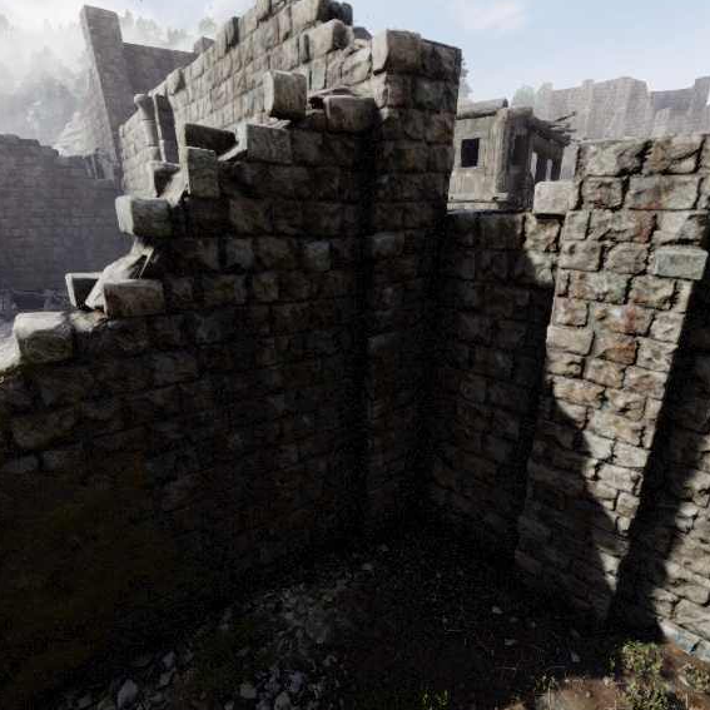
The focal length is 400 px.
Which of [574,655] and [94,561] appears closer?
[94,561]

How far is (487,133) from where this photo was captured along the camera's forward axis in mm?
14243

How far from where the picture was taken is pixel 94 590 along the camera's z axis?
4.60 m

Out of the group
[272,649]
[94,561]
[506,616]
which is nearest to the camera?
[94,561]

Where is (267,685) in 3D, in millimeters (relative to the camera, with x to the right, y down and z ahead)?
(-1098, 4146, 4866)

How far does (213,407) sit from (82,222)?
1974 centimetres

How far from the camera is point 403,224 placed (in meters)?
5.65

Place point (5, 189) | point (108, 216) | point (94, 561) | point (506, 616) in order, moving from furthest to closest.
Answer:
1. point (108, 216)
2. point (5, 189)
3. point (506, 616)
4. point (94, 561)

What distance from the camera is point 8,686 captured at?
4.22 m

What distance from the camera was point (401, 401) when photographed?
6691 millimetres

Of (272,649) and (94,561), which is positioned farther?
(272,649)

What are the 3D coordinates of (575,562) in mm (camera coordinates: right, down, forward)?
(3176, 3003, 5669)

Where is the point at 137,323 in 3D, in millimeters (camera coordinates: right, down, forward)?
(-2321, -326, 4281)

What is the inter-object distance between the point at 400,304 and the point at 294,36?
181 inches

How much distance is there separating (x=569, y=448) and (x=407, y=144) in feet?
14.9

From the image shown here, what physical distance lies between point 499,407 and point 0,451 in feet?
20.2

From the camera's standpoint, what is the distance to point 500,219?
5.55 meters

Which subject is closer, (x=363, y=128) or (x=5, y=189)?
(x=363, y=128)

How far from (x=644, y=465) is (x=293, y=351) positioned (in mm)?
4617

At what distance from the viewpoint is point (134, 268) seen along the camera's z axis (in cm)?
420

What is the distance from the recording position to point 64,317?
4.19m

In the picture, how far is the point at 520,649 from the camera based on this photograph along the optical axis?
5.43m

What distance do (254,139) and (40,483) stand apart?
4262 millimetres
